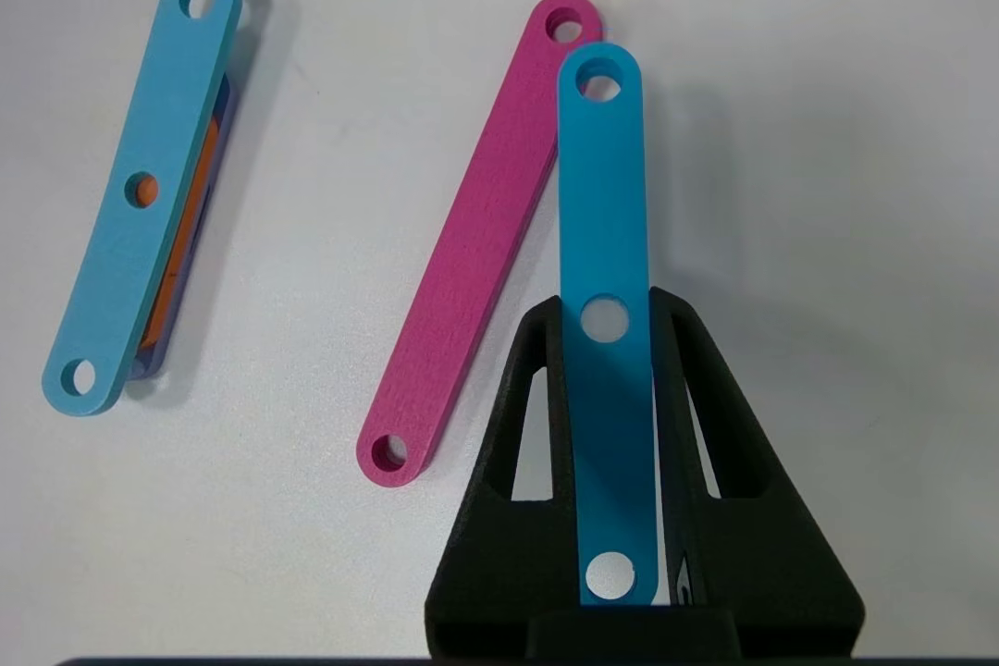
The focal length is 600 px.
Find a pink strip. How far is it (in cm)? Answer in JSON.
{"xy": [511, 165], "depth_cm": 14.5}
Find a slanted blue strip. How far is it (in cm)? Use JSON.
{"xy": [190, 43], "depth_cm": 15.0}
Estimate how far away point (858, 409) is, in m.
0.14
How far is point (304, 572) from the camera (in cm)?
15.6
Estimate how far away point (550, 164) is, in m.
0.15
